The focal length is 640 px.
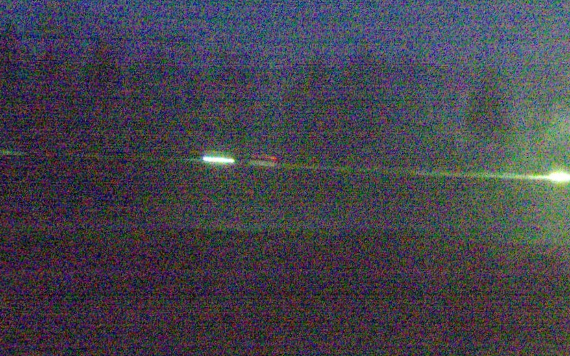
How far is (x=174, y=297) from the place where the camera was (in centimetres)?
381

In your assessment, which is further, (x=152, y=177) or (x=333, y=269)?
(x=152, y=177)

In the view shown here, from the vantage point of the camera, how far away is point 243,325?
11.7 feet

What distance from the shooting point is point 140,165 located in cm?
3796

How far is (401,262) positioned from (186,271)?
178 centimetres

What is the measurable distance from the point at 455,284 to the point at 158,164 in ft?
116

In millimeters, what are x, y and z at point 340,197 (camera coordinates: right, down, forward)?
(4216, 1447, 48263)

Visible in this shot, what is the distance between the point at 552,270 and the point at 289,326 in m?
3.07

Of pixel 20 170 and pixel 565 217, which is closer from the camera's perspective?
pixel 20 170

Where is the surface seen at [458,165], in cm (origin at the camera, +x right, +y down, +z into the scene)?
(1464, -104, 5365)

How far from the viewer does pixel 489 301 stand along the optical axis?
4635 mm

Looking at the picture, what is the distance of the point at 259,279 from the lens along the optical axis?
4309mm

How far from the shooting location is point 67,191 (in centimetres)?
3780

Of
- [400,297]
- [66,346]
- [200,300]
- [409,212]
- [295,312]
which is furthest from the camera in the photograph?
[409,212]

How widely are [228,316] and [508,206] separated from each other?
5067cm

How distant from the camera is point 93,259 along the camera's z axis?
3975 millimetres

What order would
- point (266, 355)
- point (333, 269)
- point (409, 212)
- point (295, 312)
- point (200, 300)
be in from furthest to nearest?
point (409, 212), point (333, 269), point (295, 312), point (200, 300), point (266, 355)

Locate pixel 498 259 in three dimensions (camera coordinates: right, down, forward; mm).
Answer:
(1914, 693, 5559)

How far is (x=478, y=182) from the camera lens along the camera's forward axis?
173 ft

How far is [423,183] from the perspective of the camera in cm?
5171

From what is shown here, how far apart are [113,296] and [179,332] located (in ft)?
1.57

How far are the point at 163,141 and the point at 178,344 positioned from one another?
36755mm
